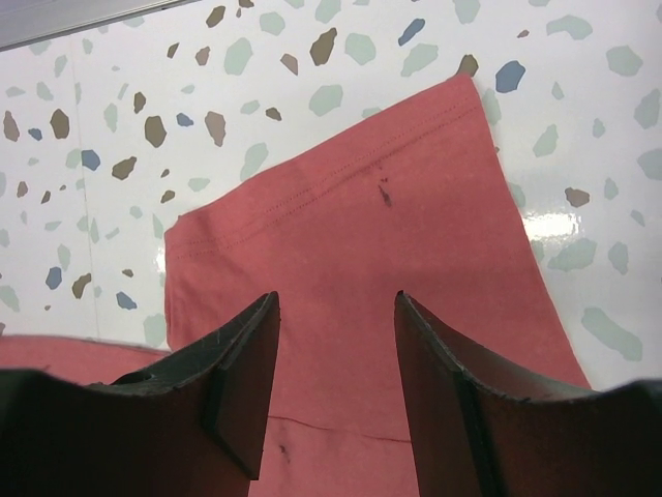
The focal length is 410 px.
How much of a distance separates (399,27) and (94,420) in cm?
21.7

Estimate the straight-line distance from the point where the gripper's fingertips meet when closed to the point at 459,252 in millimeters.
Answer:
81

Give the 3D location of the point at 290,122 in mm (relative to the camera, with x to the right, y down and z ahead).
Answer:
(-27, -72, 220)

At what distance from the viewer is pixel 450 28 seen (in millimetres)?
199

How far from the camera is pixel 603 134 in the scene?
7.30 inches

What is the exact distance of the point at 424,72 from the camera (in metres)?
0.20

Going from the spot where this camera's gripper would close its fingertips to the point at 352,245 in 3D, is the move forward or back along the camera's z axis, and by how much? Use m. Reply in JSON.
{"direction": "forward", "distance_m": 0.063}

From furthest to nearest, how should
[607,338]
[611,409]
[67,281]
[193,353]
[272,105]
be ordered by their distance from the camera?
[67,281] > [272,105] > [607,338] > [193,353] > [611,409]

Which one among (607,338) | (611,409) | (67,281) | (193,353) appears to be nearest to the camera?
(611,409)

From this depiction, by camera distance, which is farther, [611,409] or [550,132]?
[550,132]

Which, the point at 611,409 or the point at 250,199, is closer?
the point at 611,409

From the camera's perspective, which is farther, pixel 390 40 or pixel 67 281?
pixel 67 281

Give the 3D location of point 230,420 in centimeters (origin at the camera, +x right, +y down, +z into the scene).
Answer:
(-2.3, 3.4, 8.4)

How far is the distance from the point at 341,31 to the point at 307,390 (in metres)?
0.19

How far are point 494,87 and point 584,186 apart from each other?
6.3 cm

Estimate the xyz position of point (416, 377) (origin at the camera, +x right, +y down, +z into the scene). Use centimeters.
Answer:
(2.1, 3.3, 10.9)

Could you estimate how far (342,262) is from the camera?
21.4 centimetres

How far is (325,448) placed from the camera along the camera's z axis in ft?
0.73

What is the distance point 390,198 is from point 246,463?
14.4cm

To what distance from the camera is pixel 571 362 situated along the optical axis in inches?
7.44

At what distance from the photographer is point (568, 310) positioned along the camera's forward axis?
192 mm

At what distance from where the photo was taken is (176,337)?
0.24 meters

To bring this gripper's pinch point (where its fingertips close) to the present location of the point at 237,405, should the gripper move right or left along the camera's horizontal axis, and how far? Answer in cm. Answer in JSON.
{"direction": "left", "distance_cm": 2.1}

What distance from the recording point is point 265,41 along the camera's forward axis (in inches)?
8.73

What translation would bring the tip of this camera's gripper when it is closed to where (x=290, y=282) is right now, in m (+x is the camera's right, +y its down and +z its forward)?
(-0.025, -0.003, 0.072)
